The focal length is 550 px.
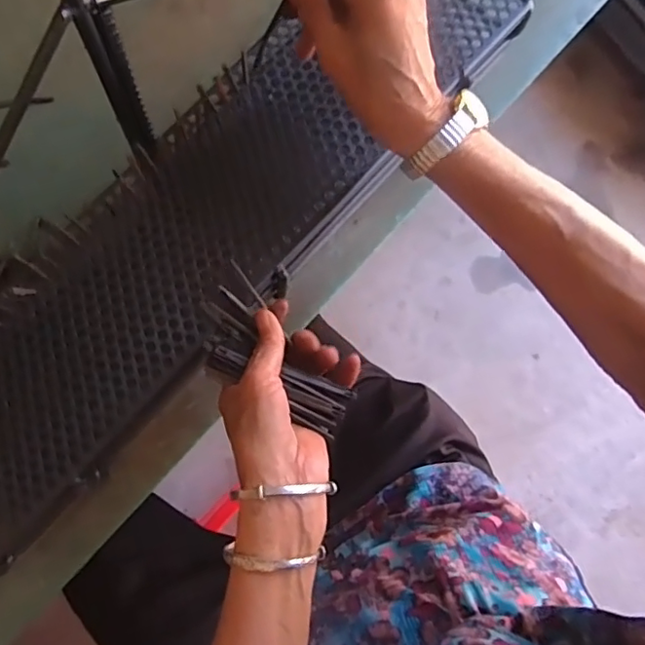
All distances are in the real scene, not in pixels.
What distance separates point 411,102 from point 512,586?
342 millimetres

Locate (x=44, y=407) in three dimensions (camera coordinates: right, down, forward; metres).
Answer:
(-0.203, 0.062, 0.380)

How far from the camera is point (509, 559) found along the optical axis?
456 mm

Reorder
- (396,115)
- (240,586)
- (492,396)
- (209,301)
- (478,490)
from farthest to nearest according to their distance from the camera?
1. (492,396)
2. (478,490)
3. (209,301)
4. (396,115)
5. (240,586)

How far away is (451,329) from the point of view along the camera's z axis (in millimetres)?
1190

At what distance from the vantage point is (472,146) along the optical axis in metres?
0.367

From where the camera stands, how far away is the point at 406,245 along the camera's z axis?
3.752 feet

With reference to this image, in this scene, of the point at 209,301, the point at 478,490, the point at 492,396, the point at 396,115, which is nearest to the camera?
the point at 396,115

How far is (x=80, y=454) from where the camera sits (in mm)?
381

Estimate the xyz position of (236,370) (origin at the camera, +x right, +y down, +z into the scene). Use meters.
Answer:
(-0.060, 0.033, 0.372)

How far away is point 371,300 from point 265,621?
895 mm

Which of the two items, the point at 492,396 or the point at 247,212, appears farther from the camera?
the point at 492,396

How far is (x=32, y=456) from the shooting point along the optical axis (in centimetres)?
37.4

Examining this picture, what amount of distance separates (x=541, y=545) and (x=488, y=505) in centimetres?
5.1

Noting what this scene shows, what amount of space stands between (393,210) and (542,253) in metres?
0.176

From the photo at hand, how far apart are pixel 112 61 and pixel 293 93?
169 mm

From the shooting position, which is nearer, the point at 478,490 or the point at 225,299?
the point at 225,299

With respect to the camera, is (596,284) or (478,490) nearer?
(596,284)

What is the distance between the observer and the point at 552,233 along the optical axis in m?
0.374

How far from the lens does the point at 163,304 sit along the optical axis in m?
0.405

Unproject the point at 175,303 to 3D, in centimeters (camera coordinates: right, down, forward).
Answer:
(-11.2, -1.4, 40.7)

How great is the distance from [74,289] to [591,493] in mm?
1097

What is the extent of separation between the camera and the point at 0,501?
366 mm
